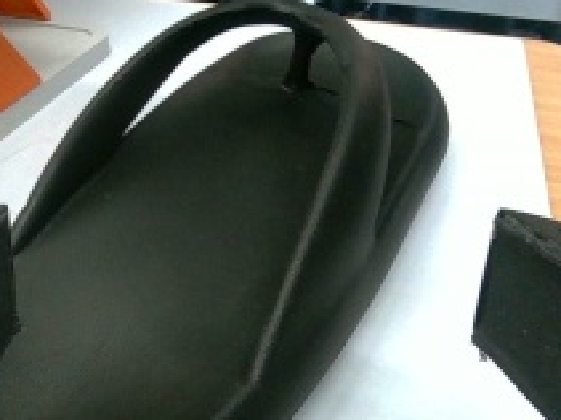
1. how far away is the spot at <120, 416> from the camera in this shot
Use a full sentence.
Looking through the camera, the spot at <120, 416> is about 125 mm away.
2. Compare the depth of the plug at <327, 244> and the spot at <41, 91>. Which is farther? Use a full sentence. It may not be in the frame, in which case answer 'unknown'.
unknown
3. What's the z-distance of the table flip-flop at <251, 134> from the camera? Use a full sentence. It may not be in the frame, in which case answer 'unknown'.
The table flip-flop at <251, 134> lies at roughly 232 mm from the camera.
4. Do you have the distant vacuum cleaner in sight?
No
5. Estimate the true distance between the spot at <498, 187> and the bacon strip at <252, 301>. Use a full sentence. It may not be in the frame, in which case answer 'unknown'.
unknown
